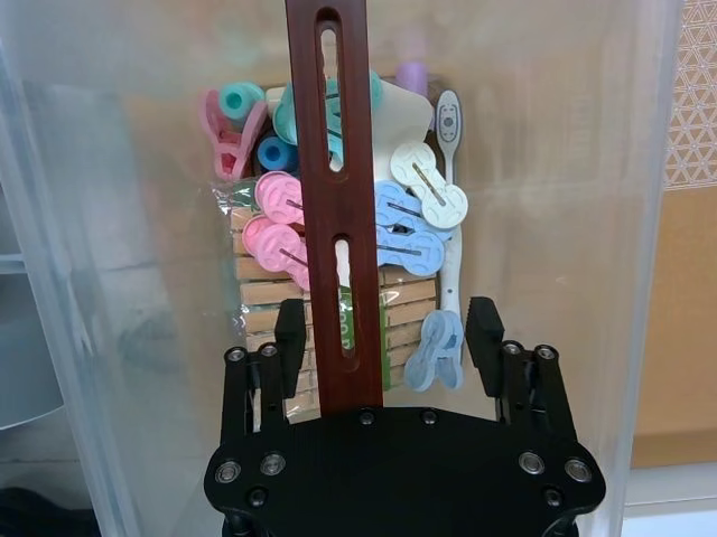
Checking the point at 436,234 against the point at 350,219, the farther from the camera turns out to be the point at 436,234.
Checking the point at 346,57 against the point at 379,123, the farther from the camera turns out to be the point at 379,123.
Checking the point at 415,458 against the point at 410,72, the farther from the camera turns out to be the point at 410,72.
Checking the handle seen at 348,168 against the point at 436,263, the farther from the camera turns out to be the point at 436,263.
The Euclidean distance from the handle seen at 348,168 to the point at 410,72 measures 14.6 cm.
